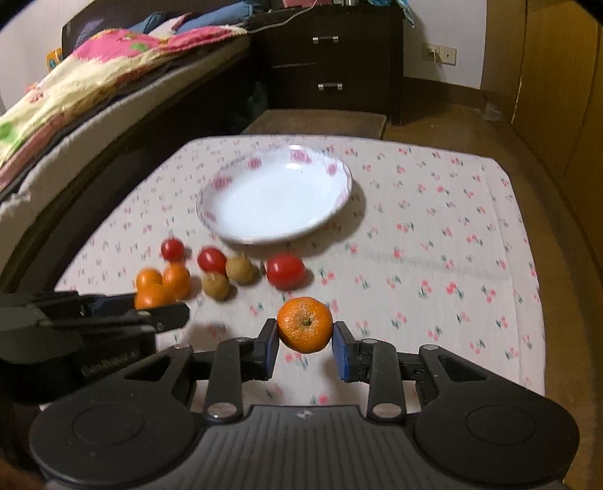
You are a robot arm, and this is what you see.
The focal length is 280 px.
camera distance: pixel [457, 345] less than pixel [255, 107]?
Yes

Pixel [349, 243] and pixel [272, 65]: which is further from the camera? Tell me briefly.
Pixel [272, 65], I'd say.

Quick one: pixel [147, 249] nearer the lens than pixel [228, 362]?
No

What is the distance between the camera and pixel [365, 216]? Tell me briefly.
Roughly 31.7 cm.

